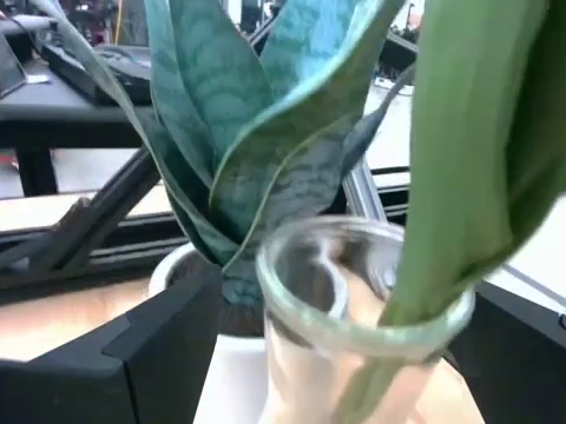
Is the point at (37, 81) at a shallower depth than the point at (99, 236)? Nope.
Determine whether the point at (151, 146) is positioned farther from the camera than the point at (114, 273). Nope.
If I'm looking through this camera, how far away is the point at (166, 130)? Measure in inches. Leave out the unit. 5.8
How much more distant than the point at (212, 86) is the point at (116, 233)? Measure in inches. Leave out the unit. 6.2
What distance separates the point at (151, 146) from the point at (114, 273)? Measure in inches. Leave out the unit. 6.8
